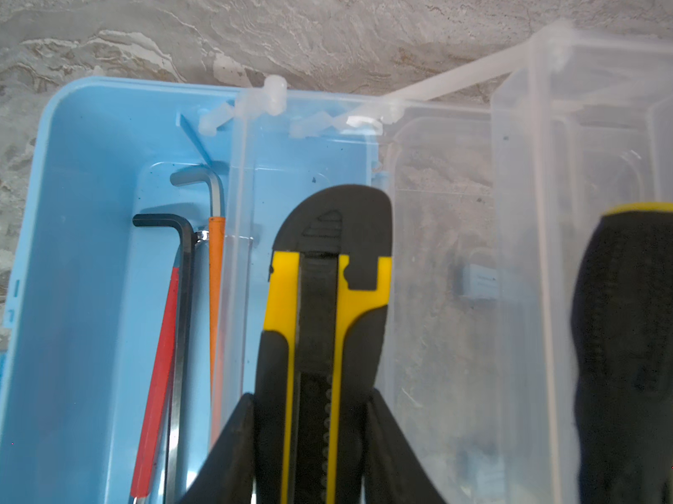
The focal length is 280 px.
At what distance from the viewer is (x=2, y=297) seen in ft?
0.53

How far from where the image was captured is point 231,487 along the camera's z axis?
59 mm

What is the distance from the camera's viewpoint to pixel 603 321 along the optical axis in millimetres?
85

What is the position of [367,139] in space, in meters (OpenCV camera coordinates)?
(0.013, -0.049, 0.133)

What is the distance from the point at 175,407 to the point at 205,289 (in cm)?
6.8

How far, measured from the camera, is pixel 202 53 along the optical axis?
0.20 m

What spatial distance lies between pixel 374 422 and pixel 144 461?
0.532ft

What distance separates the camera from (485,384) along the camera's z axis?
20.6 centimetres

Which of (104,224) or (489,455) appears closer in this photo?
(104,224)

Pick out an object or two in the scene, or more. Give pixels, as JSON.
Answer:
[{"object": "yellow-and-black utility knife", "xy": [324, 305]}, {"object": "black-and-yellow screwdriver", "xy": [638, 349]}]

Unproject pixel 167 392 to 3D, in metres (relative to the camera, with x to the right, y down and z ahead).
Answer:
(-0.105, 0.082, 0.164)

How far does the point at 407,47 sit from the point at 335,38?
0.185ft

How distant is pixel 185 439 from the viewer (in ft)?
0.55

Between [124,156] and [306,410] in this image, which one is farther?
[124,156]

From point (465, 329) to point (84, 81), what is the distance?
0.841ft

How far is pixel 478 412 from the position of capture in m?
0.20

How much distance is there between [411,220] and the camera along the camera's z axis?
211mm

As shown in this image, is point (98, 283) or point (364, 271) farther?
point (98, 283)
